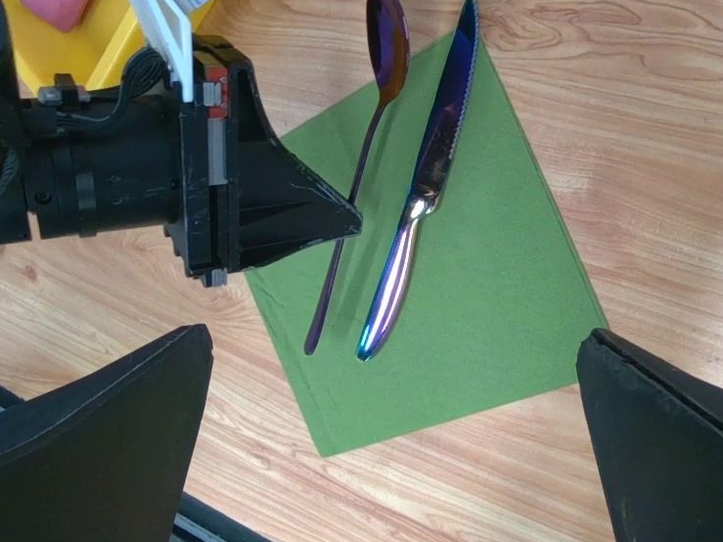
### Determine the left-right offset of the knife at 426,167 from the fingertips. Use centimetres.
right: 1.9 cm

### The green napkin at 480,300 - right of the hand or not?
yes

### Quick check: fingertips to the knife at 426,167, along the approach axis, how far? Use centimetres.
18.6 cm

